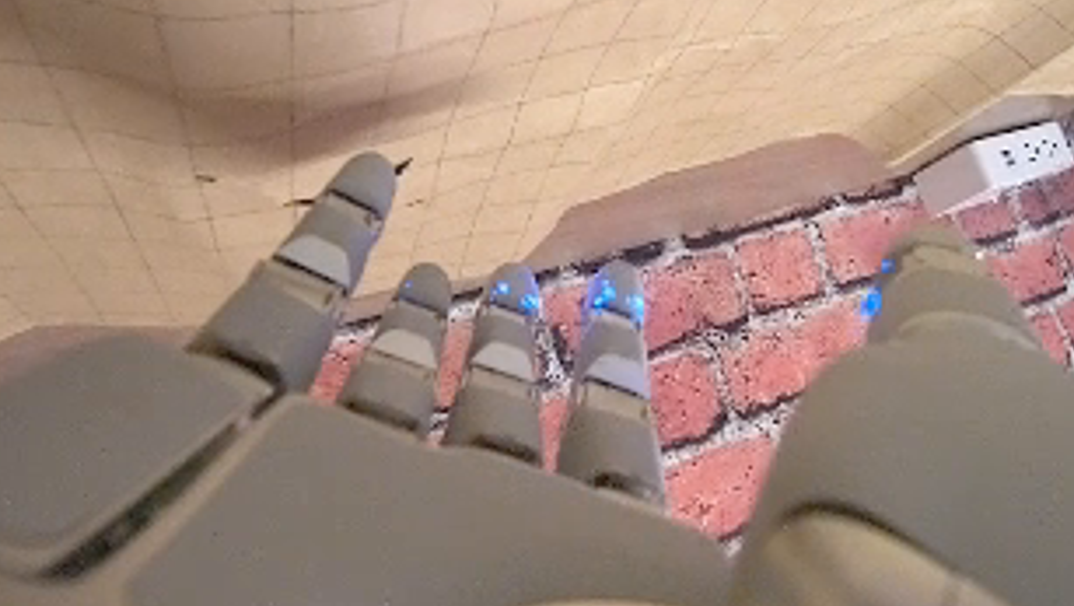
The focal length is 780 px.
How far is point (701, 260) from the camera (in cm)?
63.9
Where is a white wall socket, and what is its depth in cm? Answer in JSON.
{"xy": [998, 162], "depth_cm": 71.3}
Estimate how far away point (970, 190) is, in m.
0.71
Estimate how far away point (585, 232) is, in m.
0.51
